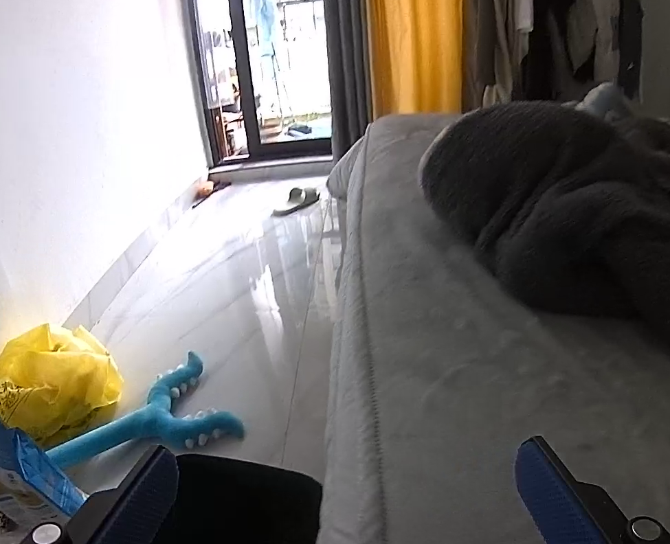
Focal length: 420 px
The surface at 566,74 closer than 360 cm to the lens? yes
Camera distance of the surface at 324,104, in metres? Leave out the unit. 2.220
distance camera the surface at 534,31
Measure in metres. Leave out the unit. 1.388
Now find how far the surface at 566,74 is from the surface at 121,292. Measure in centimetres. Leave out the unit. 211.3
